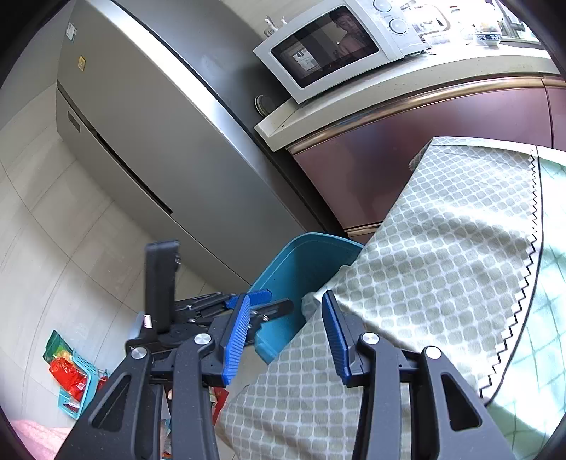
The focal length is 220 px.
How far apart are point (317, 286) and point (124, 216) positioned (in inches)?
43.81

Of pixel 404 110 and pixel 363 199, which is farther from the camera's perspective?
pixel 363 199

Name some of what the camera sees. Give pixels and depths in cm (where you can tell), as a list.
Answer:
- grey fridge (141,134): 48.0 cm
- cloth-covered table (442,247): 15.2 cm
- microwave (336,42)
- counter (389,92): 31.4 cm

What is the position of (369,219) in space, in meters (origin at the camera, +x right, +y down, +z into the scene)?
(0.254, -0.078, 0.615)

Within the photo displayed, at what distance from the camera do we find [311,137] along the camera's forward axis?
1.555 feet

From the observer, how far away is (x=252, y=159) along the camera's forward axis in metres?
0.492

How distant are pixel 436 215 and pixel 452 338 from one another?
0.391ft

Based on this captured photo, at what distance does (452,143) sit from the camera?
20.5 centimetres

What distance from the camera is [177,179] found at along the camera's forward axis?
59.8 cm

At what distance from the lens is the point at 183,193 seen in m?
0.641

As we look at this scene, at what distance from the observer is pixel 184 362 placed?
0.060 meters

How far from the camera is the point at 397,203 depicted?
216 mm

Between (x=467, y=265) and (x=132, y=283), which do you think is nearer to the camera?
(x=467, y=265)

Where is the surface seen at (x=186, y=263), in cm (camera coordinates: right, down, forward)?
(-55.1, 10.3, 113.2)

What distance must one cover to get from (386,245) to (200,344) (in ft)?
0.599

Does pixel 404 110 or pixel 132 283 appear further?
pixel 132 283

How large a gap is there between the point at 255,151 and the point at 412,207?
0.414 metres

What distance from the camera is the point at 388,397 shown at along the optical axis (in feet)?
0.150
